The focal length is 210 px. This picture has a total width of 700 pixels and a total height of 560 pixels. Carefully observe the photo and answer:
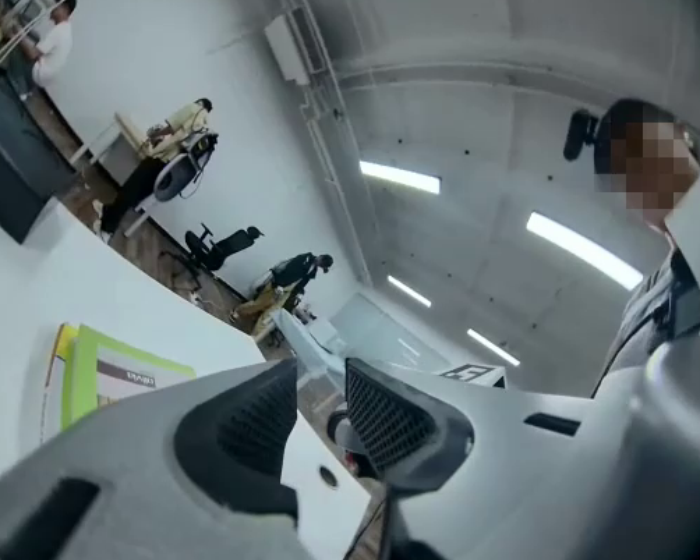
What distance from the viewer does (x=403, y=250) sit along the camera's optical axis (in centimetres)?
532.5

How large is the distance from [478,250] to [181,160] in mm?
4281

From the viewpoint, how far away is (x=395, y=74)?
1.873 metres

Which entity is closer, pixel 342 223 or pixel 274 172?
pixel 274 172

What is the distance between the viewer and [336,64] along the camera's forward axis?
2.033 meters

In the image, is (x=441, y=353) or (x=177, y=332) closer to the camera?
(x=177, y=332)

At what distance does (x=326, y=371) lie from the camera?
5.735ft

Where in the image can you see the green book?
(124,369)

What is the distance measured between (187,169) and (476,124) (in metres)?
3.027

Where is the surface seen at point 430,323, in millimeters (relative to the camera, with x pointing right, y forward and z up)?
(2073, 5401, -1145)

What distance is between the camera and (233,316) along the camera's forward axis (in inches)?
109.96

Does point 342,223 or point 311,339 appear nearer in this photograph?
point 311,339

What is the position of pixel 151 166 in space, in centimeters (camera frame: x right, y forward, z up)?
(-154.3, 107.8, 87.5)

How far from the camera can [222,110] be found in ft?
6.603

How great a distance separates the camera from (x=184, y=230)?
2530 mm

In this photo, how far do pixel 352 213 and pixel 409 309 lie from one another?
119.16 inches

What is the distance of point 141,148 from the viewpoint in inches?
43.04

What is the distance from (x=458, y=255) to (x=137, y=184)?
481.0 centimetres
